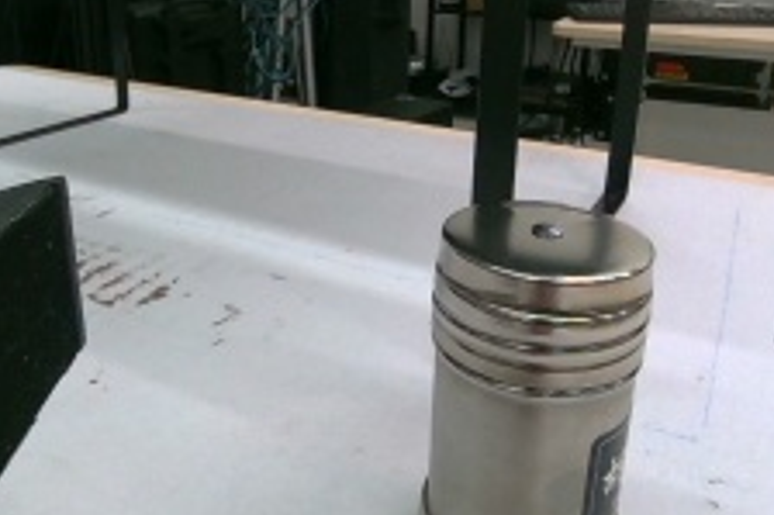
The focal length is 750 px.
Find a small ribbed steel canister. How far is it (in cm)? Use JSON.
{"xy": [544, 267], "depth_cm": 13.0}
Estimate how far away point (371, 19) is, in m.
2.54
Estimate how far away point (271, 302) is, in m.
0.28
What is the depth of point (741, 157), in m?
1.63
